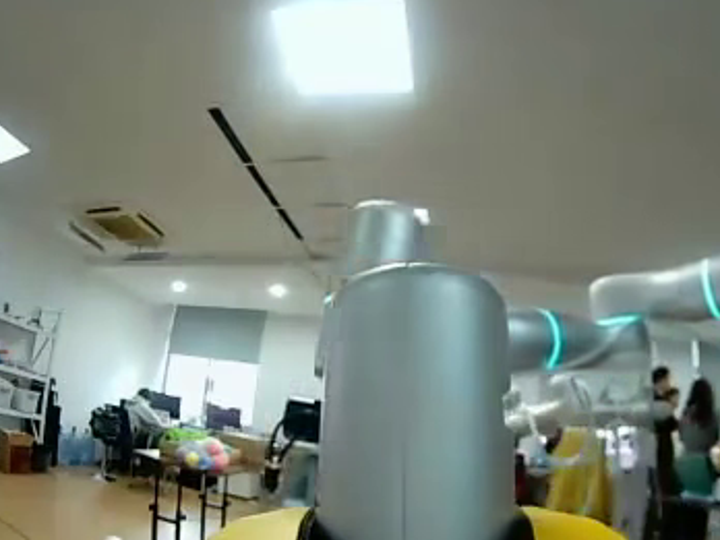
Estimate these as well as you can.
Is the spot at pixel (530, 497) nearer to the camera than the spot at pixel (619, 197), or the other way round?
The spot at pixel (619, 197) is nearer.
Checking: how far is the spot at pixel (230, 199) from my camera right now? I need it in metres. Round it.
Maybe 3.4 meters.
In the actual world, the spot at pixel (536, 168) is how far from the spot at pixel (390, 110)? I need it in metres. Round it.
Around 1.0 meters, point to point.
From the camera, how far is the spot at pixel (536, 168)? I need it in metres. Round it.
Depth: 2.6 meters.
